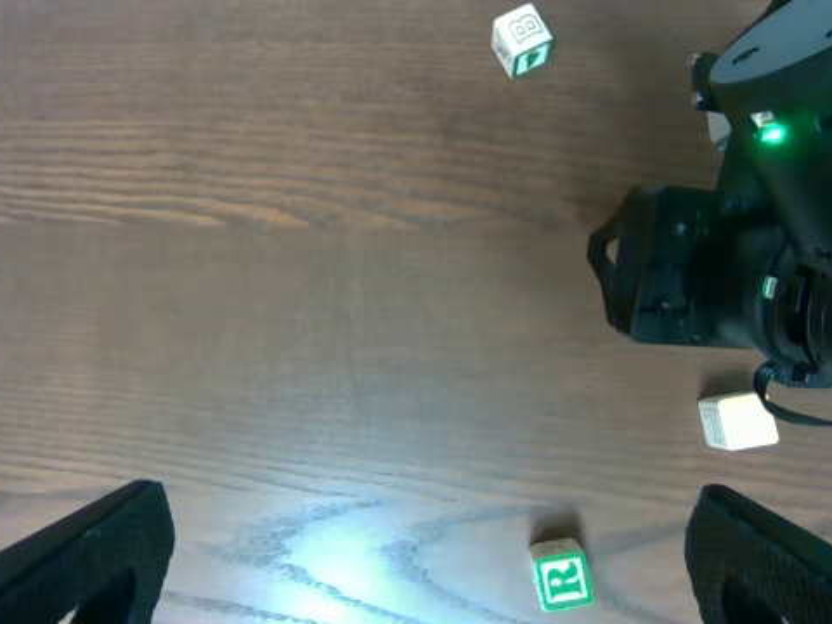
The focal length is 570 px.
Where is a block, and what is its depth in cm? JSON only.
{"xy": [564, 579], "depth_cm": 31.7}
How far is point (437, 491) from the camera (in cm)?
36.1
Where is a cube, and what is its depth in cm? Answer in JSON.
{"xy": [520, 35], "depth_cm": 37.2}
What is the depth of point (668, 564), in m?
0.35
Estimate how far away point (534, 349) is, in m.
0.37
